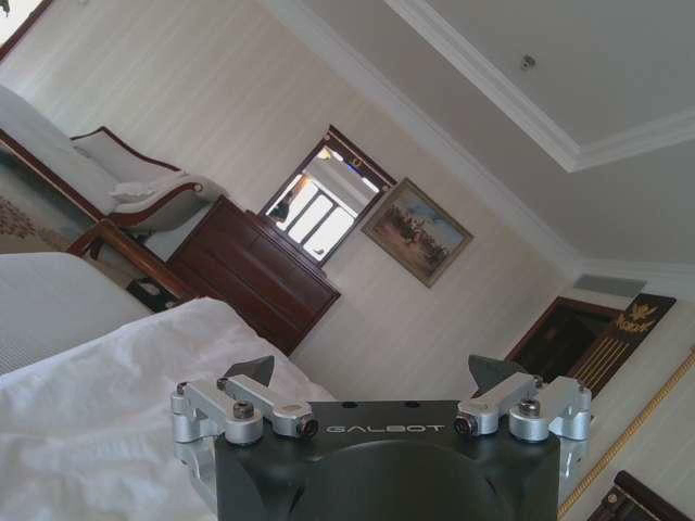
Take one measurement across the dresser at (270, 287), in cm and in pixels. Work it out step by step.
Physical span ≈ 115.3 cm
Opposite edges: (196, 226), (315, 324)
Span in the image = √((315 - 196)² + (324 - 226)²) = 154 px
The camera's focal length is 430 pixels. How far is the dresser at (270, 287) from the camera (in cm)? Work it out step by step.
Distance from the camera = focal length × physical span / span in the image = 430 × 115.3 / 154 = 321.9 cm
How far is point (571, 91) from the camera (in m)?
2.377
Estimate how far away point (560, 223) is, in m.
3.579
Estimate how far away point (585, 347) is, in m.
3.622
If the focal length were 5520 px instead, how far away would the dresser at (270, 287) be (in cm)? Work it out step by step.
Distance from the camera = focal length × physical span / span in the image = 5520 × 115.3 / 154 = 4132.8 cm
